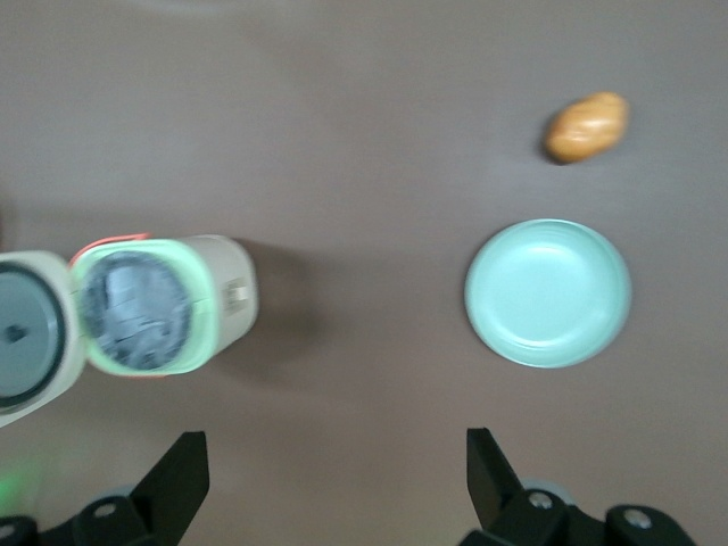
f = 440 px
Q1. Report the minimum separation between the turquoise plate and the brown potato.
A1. 7 centimeters

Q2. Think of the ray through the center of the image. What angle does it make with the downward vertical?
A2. 13 degrees

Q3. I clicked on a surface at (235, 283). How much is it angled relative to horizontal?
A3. 85 degrees

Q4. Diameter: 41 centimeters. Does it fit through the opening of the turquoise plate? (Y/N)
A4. N

